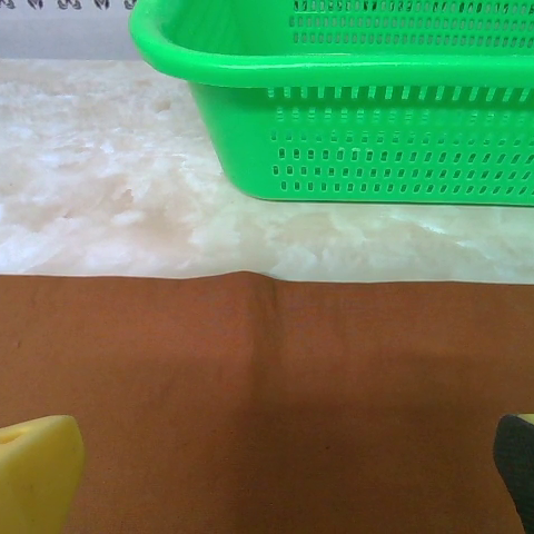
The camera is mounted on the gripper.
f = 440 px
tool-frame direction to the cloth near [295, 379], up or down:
down
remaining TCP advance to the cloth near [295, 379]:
7.8 cm
